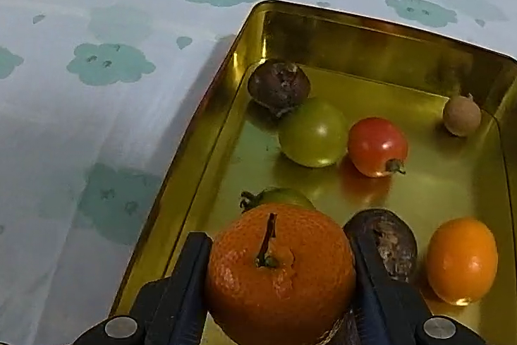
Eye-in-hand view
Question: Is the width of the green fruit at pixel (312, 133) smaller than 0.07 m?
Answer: yes

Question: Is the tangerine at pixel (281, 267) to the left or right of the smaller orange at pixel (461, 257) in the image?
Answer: left

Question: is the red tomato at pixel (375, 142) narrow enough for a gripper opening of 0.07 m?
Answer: yes

